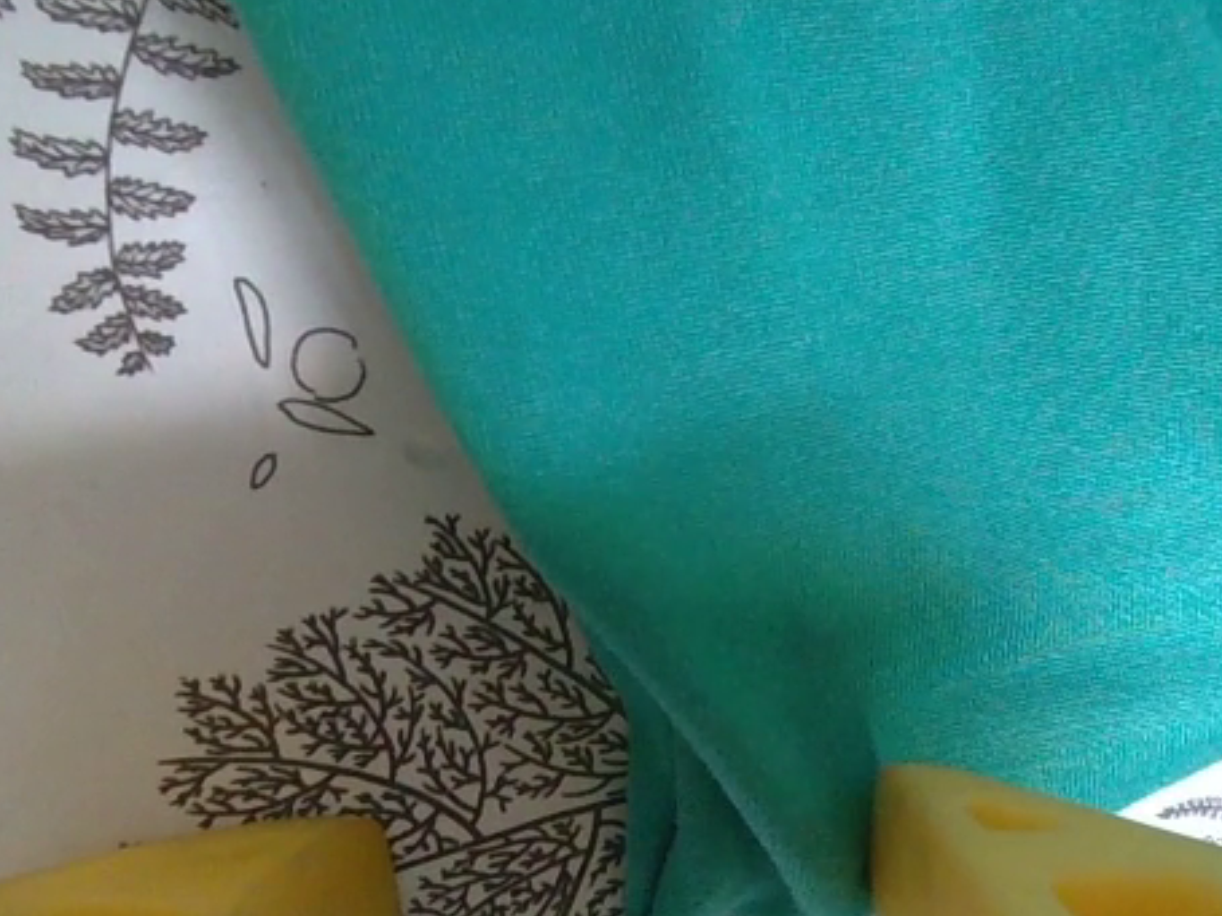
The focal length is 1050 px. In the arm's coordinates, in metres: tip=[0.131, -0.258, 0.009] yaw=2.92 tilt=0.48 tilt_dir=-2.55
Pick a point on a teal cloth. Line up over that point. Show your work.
Teal cloth: pixel (893, 205)
Where the gripper would land: (609, 810)
Gap right in the picture ≈ 0.024 m
Gap up in the picture ≈ 0.054 m
Picture right, in the arm's axes = (cos(yaw), sin(yaw)) = (cos(2.92), sin(2.92)) = (-0.976, 0.220)
Picture up, in the arm's axes = (-sin(yaw), cos(yaw)) = (-0.220, -0.976)
Move = gap right · picture right + gap up · picture up = 0.024 · (-0.976, 0.220) + 0.054 · (-0.220, -0.976) = (-0.035, -0.047) m
New position = tip + move = (0.131, -0.258) + (-0.035, -0.047) = (0.096, -0.305) m
Distance to move = √((-0.035)² + (-0.047)²) = 0.059 m
Lined up already (within 0.02 m)? 0.059 ≥ 0.02, so no
